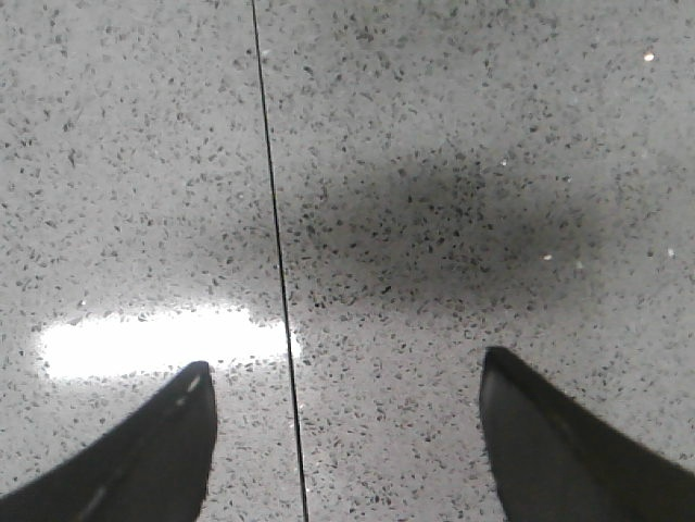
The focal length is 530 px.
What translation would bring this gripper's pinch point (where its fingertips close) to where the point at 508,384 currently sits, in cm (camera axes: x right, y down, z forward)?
(2.7, -0.7, -1.9)

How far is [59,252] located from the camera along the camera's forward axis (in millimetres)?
215

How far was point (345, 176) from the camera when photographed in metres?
0.218

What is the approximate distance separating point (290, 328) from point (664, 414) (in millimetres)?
166

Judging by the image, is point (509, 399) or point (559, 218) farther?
point (559, 218)

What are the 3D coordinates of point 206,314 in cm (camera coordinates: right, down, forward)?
(-5.6, 2.7, 22.0)

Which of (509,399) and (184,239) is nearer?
(509,399)

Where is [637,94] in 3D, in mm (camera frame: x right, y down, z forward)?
(121, -63, 222)

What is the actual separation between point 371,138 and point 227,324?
9.6 centimetres

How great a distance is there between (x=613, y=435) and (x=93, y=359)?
0.653 feet

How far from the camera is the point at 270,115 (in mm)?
215

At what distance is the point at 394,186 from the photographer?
0.721 ft

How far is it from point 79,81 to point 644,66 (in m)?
0.226

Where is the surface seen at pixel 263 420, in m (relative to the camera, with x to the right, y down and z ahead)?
(-0.034, 0.072, 0.225)

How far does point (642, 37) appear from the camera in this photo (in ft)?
0.721

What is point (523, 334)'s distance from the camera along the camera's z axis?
22.7cm

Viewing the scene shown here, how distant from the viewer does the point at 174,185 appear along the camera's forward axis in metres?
0.215

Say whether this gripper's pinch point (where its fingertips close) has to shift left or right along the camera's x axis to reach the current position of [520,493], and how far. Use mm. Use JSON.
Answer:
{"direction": "right", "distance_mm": 28}

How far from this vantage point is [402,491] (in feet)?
0.758

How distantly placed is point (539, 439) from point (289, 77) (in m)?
0.170

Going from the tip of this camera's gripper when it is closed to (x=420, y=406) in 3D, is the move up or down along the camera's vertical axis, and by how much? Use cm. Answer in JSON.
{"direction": "down", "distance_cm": 3.5}

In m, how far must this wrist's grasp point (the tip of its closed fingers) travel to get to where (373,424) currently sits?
0.120

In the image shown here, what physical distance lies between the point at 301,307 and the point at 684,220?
16.5 cm

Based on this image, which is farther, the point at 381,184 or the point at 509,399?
the point at 381,184

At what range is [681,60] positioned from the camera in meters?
0.221
